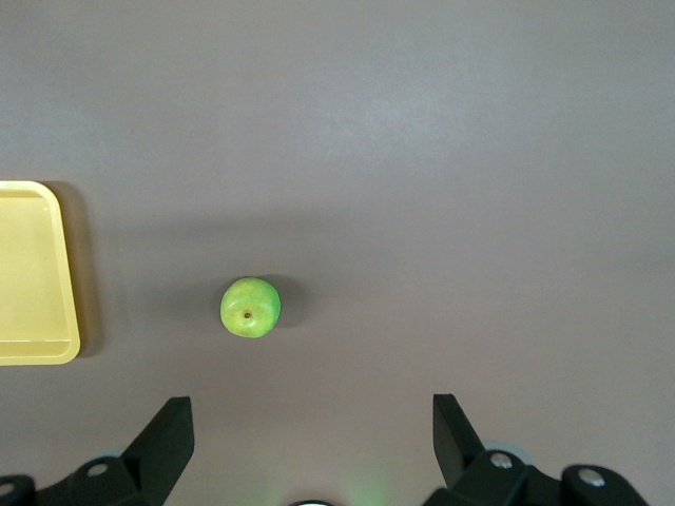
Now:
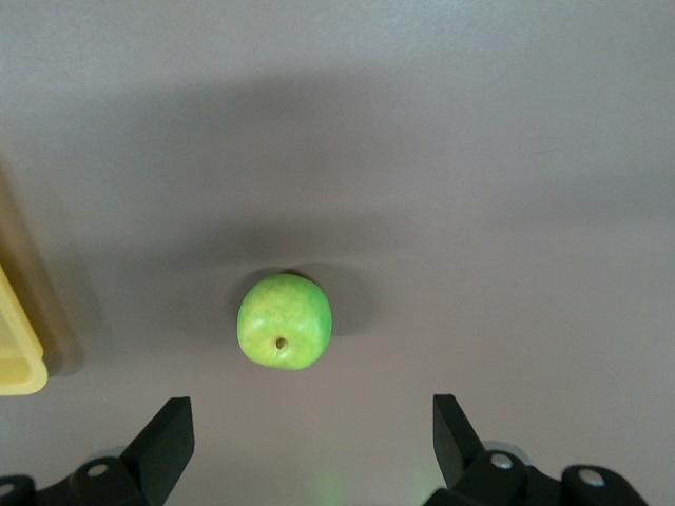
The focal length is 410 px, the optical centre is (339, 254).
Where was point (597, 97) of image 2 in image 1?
[425, 183]
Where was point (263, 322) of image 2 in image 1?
[238, 300]
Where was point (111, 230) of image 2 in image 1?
[146, 247]
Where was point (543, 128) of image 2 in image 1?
[399, 197]
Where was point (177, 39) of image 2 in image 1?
[206, 142]
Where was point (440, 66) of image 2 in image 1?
[343, 164]
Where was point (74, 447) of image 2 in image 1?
[75, 425]
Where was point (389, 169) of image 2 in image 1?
[317, 216]
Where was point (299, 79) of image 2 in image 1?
[269, 166]
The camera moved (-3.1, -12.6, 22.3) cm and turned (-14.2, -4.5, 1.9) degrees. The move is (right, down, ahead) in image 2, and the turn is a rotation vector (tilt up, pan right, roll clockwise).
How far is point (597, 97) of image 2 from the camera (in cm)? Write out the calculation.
Same point in image 1: (425, 183)
Lens distortion: small
Corrected for the turn = (425, 183) rotated by (14.2, 4.5, -1.9) degrees = (463, 65)
Shift in x = 463 − 597 = -134 px
Pixels from centre = 463 − 339 = 124 px
Depth = (focal length × move right − pixels from centre × move ahead) / shift = (410 × (-3.1) − 124 × 22.3) / (-134) = (-1271 − 2765.2) / (-134) = -4036.2 / (-134) = 30.1 cm
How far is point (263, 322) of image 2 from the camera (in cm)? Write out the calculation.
Same point in image 1: (238, 300)
Lens distortion: small
Corrected for the turn = (238, 300) rotated by (14.2, 4.5, -1.9) degrees = (271, 201)
Shift in y = 201 − 322 = -121 px
Pixels from centre = 201 − 254 = -53 px
Depth = (focal length × move down − pixels from centre × move ahead) / shift = (410 × (-12.6) − (-53) × 22.3) / (-121) = (-5166 − (-1181.9)) / (-121) = -3984.1 / (-121) = 32.9 cm
